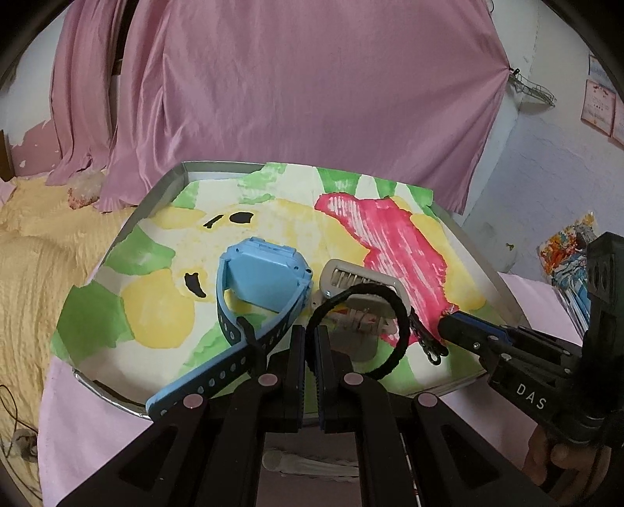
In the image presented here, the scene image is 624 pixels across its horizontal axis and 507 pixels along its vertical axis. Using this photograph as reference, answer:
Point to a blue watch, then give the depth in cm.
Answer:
[264, 273], 13.3 cm

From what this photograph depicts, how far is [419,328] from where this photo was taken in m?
0.168

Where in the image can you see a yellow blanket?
(27, 273)

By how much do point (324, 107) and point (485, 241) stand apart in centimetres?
107.6

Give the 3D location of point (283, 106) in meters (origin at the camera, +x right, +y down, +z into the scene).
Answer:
(-0.086, -0.562, 0.672)

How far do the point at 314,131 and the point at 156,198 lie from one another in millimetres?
735

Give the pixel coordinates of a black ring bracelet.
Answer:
[397, 331]

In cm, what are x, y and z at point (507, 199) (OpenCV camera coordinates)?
(104.5, -38.0, 89.5)

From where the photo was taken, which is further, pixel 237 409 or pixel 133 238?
pixel 133 238

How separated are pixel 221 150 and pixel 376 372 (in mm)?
814

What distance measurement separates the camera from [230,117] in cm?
65.0

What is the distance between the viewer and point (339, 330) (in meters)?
0.140

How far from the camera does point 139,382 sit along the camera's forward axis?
0.093 m

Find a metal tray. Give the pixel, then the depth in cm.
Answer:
(164, 190), 19.6 cm

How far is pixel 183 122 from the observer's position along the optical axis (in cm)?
59.0

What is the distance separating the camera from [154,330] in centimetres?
11.9

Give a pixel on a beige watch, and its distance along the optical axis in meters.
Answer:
(380, 301), 0.125 meters

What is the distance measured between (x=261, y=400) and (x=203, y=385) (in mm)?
26

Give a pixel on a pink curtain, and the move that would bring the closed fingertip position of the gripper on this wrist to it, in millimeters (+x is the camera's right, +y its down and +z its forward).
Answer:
(292, 98), offset (-54, -626, 528)

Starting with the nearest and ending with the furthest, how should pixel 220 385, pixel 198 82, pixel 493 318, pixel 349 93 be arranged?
pixel 220 385 → pixel 493 318 → pixel 198 82 → pixel 349 93

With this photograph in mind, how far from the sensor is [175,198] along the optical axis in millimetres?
215

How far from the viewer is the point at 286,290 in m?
0.136
